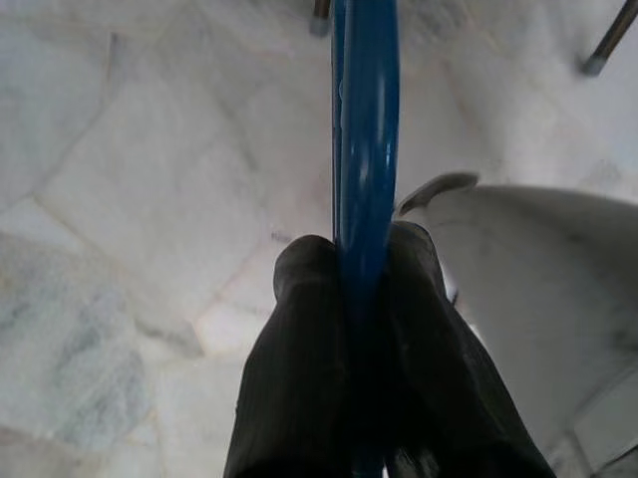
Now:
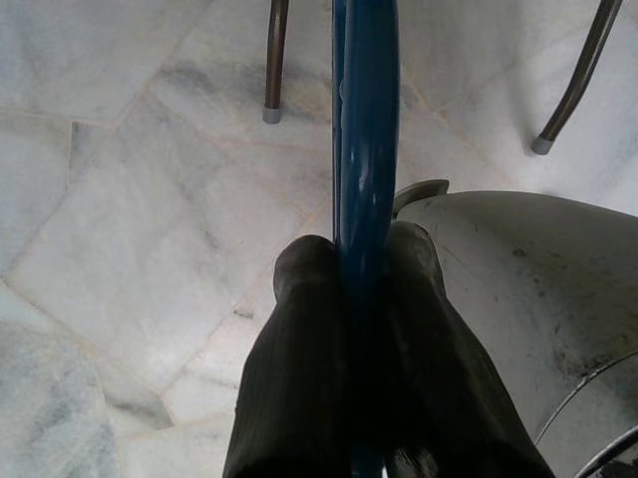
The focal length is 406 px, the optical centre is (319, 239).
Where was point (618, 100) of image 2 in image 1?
out of view
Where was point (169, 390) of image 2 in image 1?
[202, 318]
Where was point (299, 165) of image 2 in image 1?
hidden
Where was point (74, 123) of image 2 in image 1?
[112, 34]
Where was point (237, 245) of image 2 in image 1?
[278, 165]
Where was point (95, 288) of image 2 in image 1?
[129, 208]
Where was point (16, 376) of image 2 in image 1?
[45, 300]
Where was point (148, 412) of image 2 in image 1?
[177, 340]
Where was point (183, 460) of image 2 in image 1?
[212, 390]
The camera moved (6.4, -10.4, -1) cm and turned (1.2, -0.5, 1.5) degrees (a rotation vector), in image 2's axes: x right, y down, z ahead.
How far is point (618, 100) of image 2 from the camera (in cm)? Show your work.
Match in image 1: out of view, so can't triangulate
Depth by eye ≈ 56.6 cm
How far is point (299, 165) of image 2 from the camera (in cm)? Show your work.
Match in image 1: hidden, so can't triangulate
Depth by eye ≈ 58.8 cm
